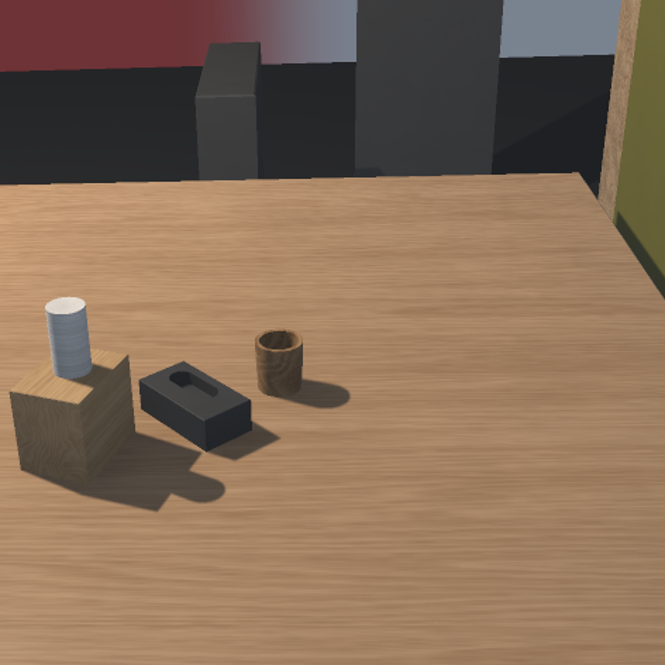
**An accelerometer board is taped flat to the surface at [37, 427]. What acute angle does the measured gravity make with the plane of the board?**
~0 deg

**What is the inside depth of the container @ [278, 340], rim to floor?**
~37 mm

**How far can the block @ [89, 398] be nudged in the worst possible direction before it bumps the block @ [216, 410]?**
~21 mm

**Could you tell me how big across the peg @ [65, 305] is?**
~26 mm

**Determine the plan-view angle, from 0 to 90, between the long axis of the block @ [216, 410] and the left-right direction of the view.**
~46 deg

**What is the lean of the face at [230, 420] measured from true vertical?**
~0 deg

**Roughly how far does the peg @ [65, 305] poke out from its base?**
~48 mm

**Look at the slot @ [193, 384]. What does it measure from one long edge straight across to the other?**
~18 mm

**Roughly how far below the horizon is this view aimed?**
~27 deg

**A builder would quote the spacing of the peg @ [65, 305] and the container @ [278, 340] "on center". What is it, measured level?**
~161 mm

